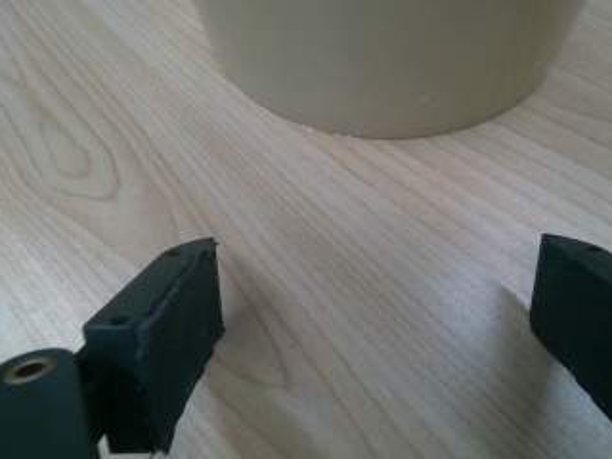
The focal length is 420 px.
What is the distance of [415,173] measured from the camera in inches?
4.79

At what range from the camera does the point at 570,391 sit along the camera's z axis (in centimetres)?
8.9

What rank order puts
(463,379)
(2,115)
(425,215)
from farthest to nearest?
(2,115) → (425,215) → (463,379)

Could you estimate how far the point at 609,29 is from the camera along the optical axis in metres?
0.146

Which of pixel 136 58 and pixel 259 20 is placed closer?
pixel 259 20

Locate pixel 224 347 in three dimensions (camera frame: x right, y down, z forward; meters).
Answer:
(-0.019, 0.028, 0.102)

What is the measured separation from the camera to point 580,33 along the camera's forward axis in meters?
0.146

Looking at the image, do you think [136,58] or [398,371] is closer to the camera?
[398,371]

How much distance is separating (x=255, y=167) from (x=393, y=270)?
0.172ft

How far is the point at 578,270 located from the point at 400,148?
6.7 centimetres

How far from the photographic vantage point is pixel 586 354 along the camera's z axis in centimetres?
7.1

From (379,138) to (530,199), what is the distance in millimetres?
48

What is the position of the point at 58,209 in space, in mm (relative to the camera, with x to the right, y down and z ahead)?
(-72, -6, 127)

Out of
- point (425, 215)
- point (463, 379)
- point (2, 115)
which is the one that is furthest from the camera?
point (2, 115)

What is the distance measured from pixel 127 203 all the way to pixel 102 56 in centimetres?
7.0

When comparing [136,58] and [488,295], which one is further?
[136,58]

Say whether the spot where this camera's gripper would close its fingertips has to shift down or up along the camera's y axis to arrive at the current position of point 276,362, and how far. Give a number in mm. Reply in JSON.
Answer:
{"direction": "down", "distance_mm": 25}

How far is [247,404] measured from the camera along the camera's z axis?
9.5cm

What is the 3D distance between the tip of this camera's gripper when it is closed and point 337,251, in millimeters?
9

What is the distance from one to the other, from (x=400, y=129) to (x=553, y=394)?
8.1 centimetres

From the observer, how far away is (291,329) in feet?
0.336

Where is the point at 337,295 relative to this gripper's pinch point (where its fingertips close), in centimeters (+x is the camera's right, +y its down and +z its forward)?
(-1.0, 1.0, -0.6)

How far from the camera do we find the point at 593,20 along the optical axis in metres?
0.149

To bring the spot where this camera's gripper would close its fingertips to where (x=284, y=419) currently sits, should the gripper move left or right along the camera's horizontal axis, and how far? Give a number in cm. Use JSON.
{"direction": "left", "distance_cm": 2.3}

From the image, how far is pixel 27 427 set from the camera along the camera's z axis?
4.5cm

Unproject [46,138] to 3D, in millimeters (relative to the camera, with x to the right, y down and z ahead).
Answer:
(-83, -29, 141)

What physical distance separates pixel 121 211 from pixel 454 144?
0.101 m
